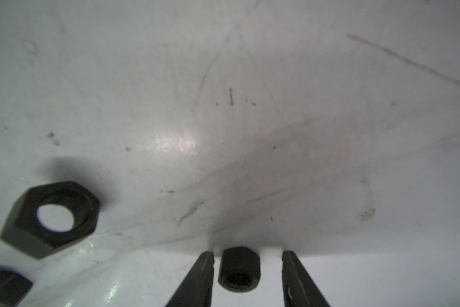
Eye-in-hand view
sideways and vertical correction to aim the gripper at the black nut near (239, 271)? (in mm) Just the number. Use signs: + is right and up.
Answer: -5, -2
